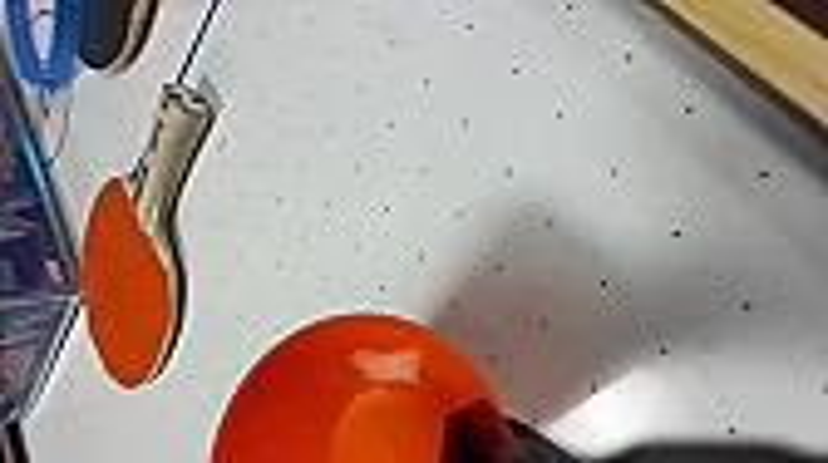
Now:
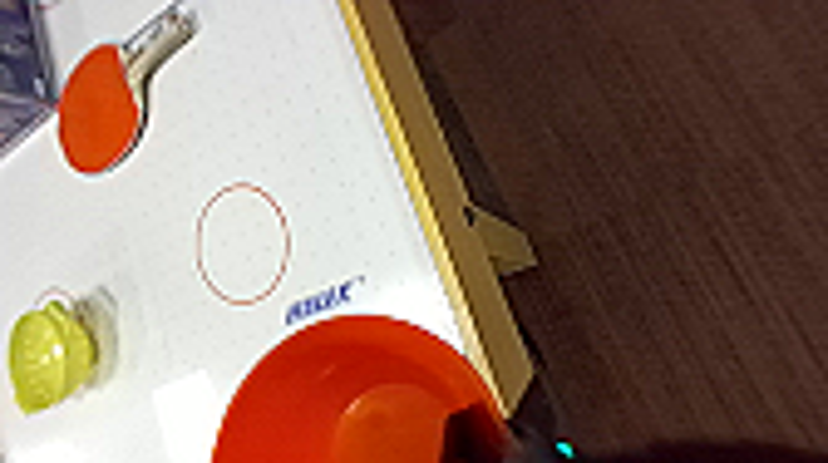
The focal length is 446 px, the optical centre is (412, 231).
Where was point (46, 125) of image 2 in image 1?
[78, 322]
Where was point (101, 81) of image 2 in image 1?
[115, 239]
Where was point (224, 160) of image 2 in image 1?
hidden
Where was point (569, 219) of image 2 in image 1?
out of view
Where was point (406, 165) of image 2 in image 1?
out of view
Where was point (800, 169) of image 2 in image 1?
out of view
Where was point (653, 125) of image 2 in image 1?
out of view
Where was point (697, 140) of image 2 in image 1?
out of view
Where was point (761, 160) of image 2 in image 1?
out of view
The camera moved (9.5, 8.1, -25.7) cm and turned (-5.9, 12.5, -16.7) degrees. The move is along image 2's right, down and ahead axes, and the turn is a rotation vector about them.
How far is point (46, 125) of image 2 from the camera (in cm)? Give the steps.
Match in image 1: (78, 322)
Lens distortion: small
Corrected for the turn = (78, 322) rotated by (5.9, -12.5, 16.7) degrees = (-113, 153)
Disparity in x = -113 - 46 = -159 px
Pixels from centre = -113 - 412 = -525 px
Depth = (focal length · move right - pixels from centre · move ahead) / disparity = (446 · 9.5 - (-525) · (-25.7)) / (-159) = (4237 - 13492.5) / (-159) = -9255.5 / (-159) = 58.2 cm
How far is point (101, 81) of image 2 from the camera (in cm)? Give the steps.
Match in image 1: (115, 239)
Lens distortion: small
Corrected for the turn = (115, 239) rotated by (5.9, -12.5, 16.7) degrees = (-37, 70)
Disparity in x = -37 - 101 = -138 px
Pixels from centre = -37 - 412 = -449 px
Depth = (focal length · move right - pixels from centre · move ahead) / disparity = (446 · 9.5 - (-449) · (-25.7)) / (-138) = (4237 - 11539.3) / (-138) = -7302.3 / (-138) = 52.9 cm
